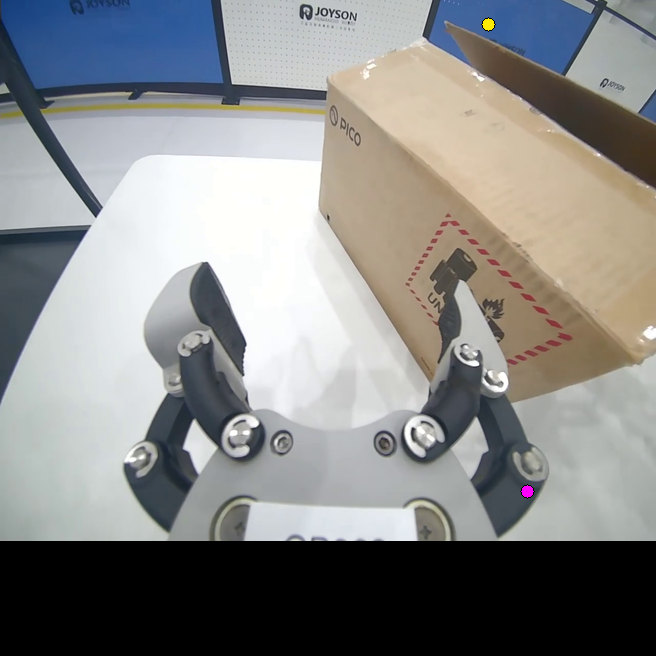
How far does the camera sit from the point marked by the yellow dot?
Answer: It's 1.666 metres away.
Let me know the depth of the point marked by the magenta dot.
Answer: That's 0.058 metres.
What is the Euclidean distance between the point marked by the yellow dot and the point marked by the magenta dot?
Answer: Best guess: 2.745 metres.
